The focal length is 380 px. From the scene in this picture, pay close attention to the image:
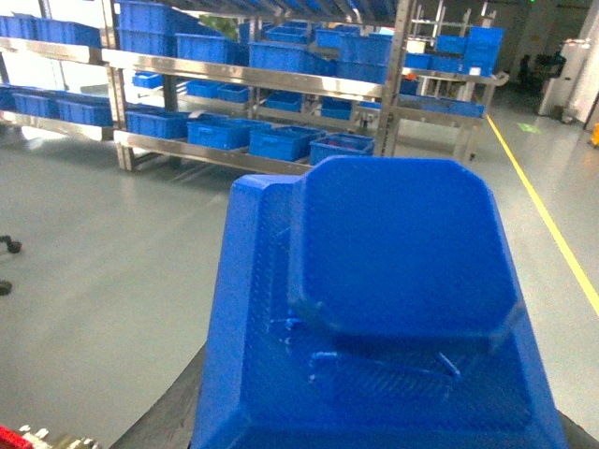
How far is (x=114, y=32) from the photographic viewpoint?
2517mm

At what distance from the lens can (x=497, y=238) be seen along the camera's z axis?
6.1 centimetres

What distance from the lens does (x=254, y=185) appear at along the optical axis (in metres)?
0.07

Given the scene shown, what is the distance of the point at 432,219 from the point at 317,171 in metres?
0.02

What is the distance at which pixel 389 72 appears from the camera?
6.865ft

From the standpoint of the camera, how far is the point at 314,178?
0.197ft

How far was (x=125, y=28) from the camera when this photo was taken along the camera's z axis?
2379 mm

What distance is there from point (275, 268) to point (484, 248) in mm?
34

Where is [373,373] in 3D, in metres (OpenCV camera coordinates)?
(0.010, 0.023, 0.060)

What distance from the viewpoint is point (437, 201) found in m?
0.06

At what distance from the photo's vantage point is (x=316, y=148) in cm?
233.3

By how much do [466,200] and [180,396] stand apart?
6.1cm

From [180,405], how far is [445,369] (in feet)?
0.15

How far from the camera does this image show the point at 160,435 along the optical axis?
0.06 metres

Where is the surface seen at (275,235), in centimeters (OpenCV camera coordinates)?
(-0.6, 0.0, 6.5)

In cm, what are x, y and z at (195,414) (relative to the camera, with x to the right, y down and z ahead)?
(-1.9, 3.1, 6.5)

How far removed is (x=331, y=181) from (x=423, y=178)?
0.02m
